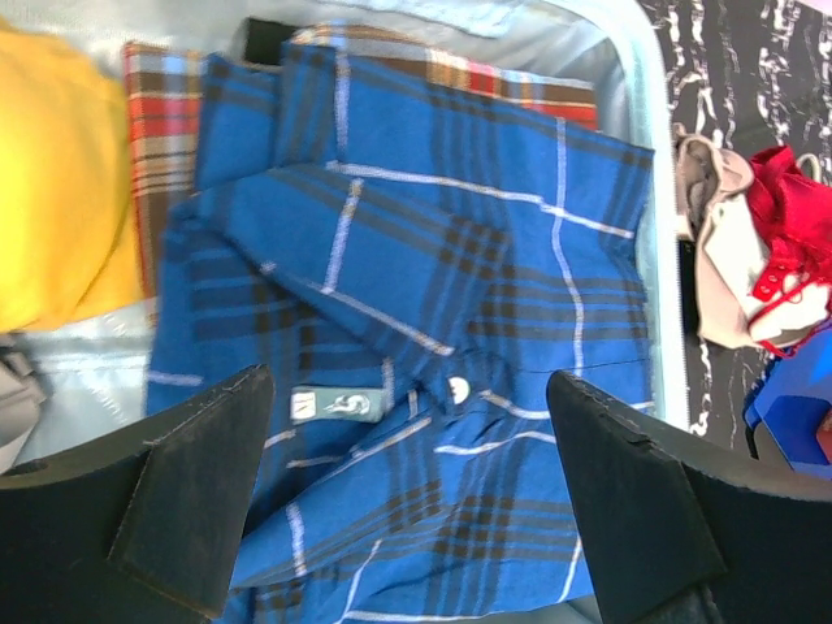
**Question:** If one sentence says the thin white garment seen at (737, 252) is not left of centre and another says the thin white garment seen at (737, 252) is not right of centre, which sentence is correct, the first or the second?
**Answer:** The first

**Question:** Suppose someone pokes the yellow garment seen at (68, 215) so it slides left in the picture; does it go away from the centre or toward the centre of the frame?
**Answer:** Away from the centre

